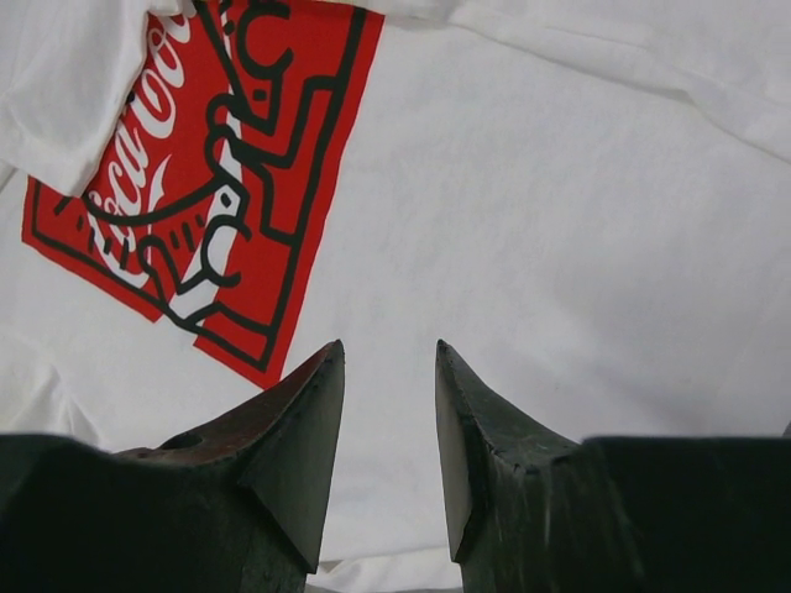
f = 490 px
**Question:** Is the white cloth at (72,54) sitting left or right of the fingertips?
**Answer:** It's left for the white cloth at (72,54).

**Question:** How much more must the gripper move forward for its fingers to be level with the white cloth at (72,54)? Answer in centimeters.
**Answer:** Looks like 23.8 cm.

